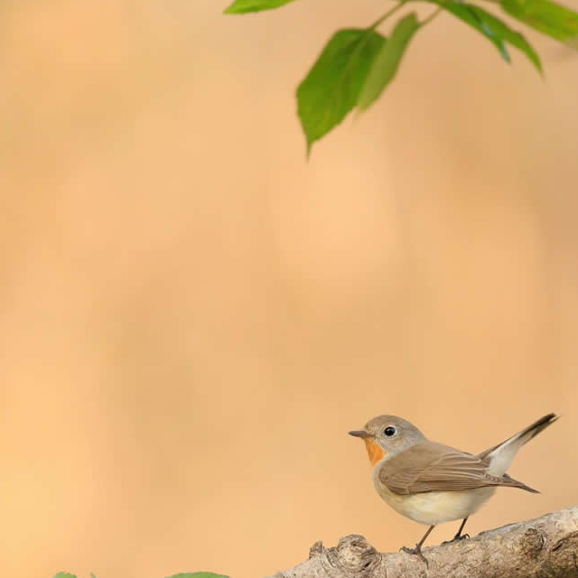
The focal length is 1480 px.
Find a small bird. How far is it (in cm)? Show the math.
Pixel: (438, 471)
Edges: (373, 470), (537, 491)
Span in pixels = √((537 - 373)² + (491 - 470)²) = 165 px
Physical span ≈ 8.3 cm
Distance from the camera = focal length × physical span / span in pixels = 1480 × 8.3 / 165 = 74.4 cm
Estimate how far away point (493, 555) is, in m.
0.519
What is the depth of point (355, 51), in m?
0.408
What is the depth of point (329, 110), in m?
0.407
